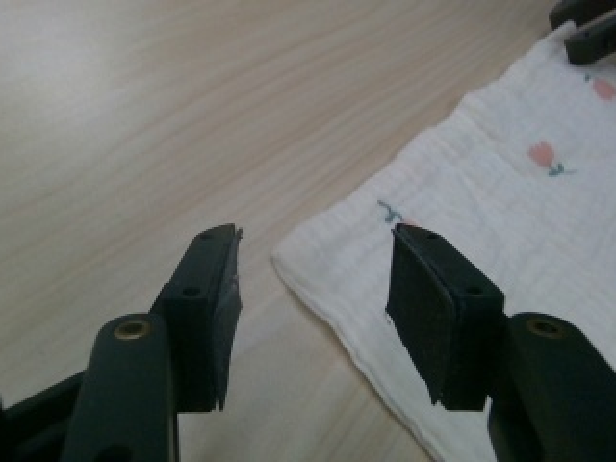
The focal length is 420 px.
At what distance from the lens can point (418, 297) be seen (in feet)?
0.288

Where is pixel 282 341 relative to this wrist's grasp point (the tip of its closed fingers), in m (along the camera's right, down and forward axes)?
(-0.010, 0.032, 0.035)

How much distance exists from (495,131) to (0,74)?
0.840 ft

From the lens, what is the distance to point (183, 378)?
0.074 m

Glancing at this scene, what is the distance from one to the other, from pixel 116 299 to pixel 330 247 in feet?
0.278

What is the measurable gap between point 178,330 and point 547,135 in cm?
24.2

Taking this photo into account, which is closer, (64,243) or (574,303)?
(64,243)

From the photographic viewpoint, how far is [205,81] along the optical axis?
214 millimetres

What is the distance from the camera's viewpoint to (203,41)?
0.232 metres

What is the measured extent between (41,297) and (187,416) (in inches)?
2.63

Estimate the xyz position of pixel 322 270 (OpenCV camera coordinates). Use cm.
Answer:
(0.5, 1.6, 16.8)

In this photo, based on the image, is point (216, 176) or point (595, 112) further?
point (595, 112)

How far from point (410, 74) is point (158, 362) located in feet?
0.774

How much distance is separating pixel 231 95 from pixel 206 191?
0.209ft

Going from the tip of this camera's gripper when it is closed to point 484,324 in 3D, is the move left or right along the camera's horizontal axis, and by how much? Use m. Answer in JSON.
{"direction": "right", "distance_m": 0.030}

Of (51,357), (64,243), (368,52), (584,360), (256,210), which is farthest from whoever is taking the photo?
(368,52)

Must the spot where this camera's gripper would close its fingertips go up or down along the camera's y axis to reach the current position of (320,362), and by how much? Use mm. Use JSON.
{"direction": "down", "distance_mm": 39}

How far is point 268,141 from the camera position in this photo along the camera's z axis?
200mm

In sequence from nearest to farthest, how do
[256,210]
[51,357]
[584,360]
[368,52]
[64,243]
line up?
1. [584,360]
2. [51,357]
3. [64,243]
4. [256,210]
5. [368,52]

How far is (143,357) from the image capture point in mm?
61

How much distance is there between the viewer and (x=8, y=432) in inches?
2.23

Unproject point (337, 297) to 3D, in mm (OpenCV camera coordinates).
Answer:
(11, 26, 163)

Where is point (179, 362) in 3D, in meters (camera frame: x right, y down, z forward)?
(-0.023, 0.024, 0.073)

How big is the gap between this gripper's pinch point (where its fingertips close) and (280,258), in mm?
54

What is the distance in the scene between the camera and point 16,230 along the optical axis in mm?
151

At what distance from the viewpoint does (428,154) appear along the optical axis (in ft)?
0.707

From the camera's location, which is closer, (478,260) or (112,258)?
(112,258)
